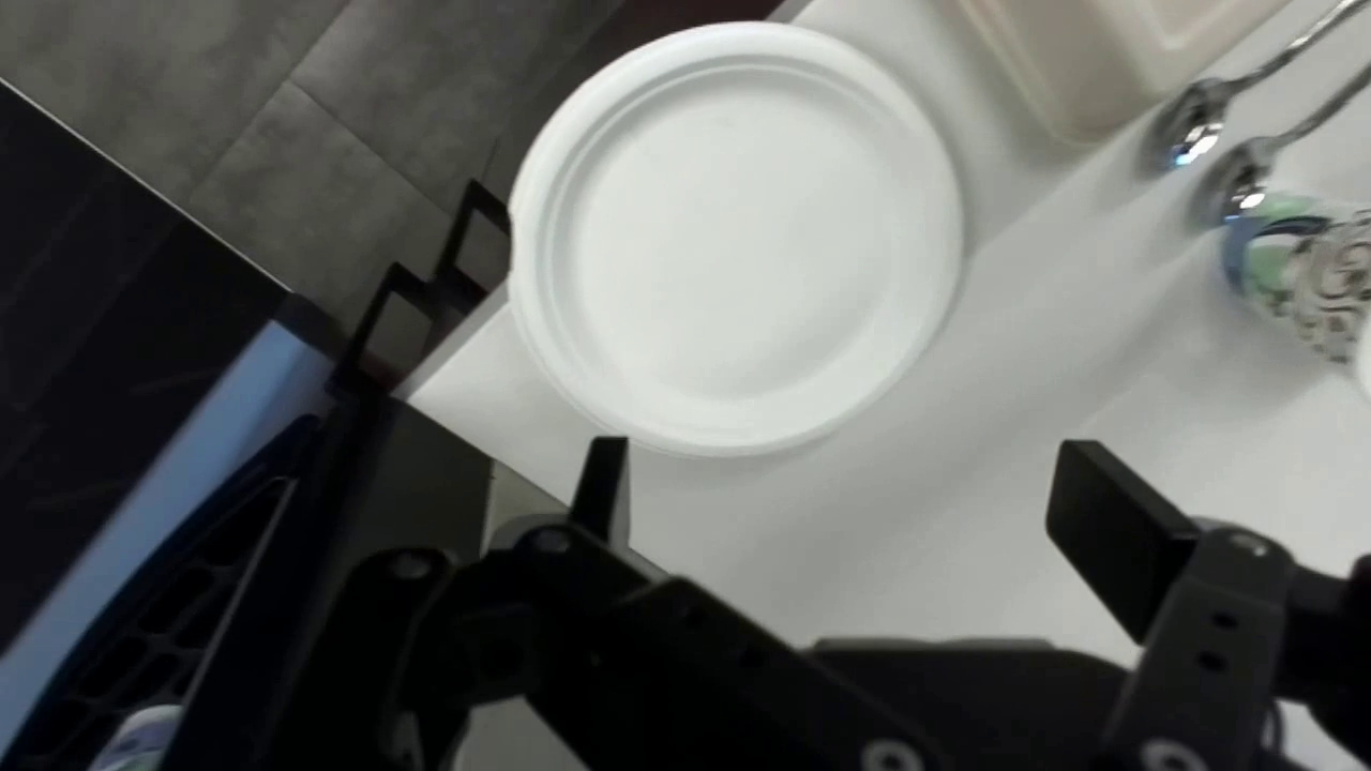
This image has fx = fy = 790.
In reality, the plate is 21.1 cm wide.
For the plate versus the counter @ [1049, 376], the deeper object is the counter.
The distance separating the plate @ [738, 242] and the counter is roughly 21.2 cm.
